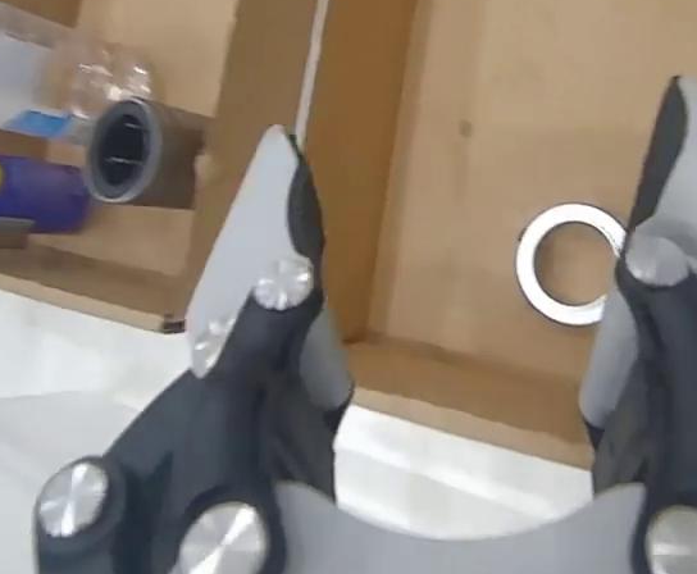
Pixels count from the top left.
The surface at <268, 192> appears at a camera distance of 11.3 centimeters.
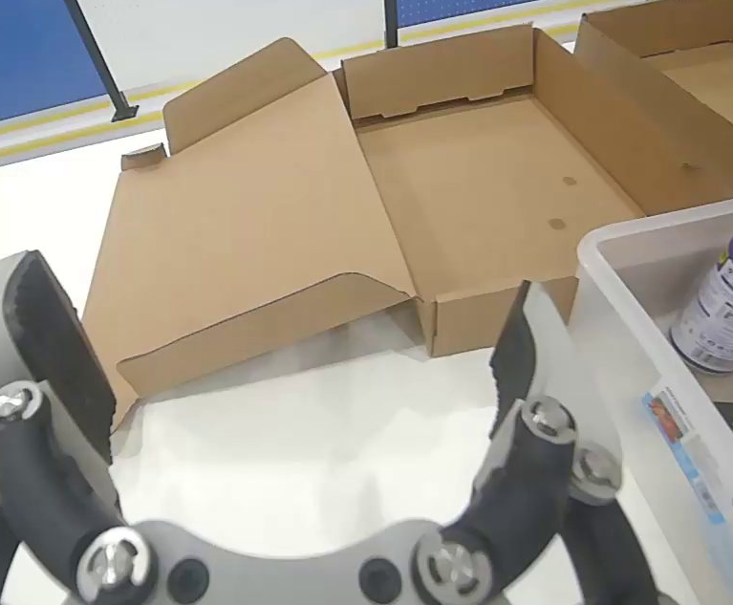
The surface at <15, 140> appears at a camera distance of 211.1 centimeters.
